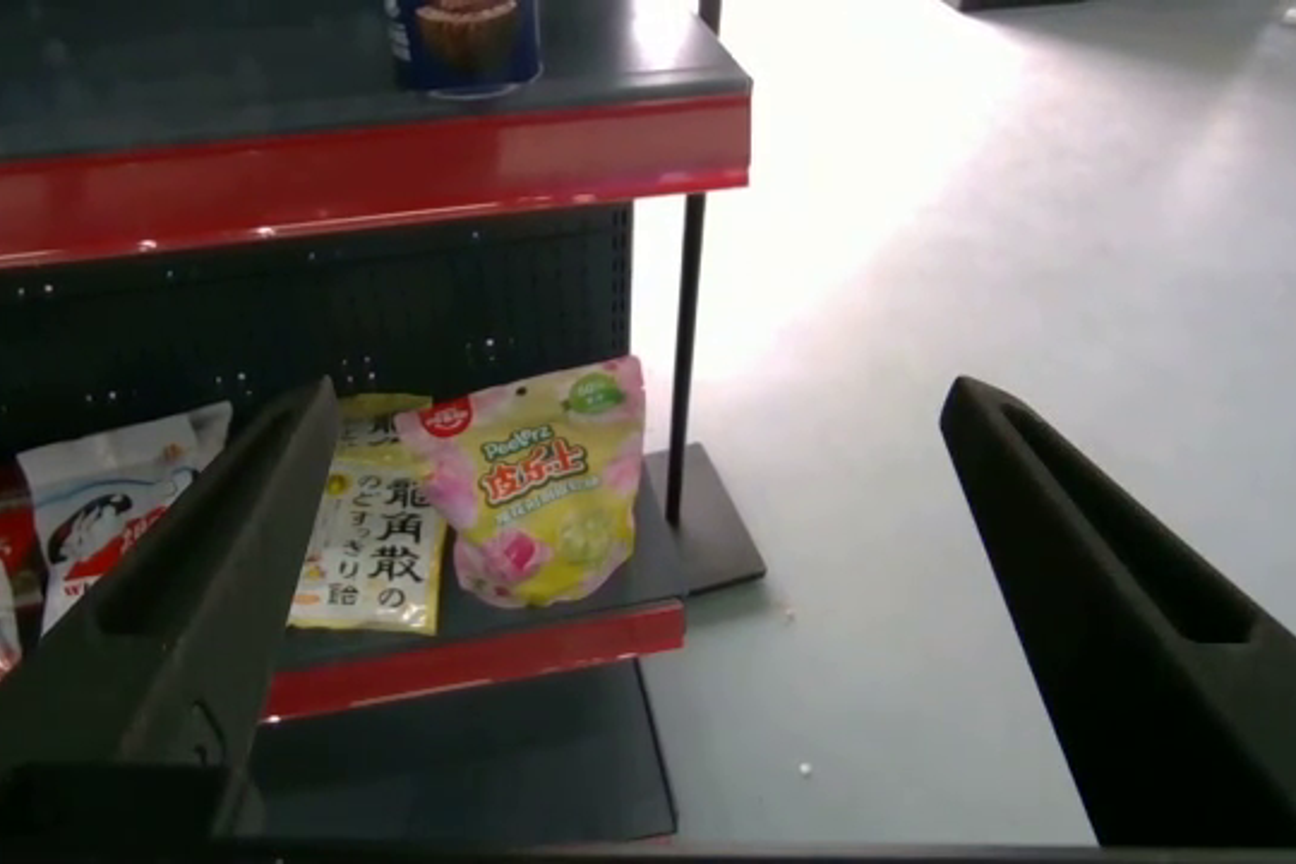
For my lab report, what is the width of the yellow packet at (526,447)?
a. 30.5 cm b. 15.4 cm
b

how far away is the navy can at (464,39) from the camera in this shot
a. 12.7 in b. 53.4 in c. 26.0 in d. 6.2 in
a

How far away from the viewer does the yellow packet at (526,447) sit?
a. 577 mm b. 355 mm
a

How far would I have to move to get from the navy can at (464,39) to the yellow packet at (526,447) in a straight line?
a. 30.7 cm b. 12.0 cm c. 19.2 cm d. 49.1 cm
a

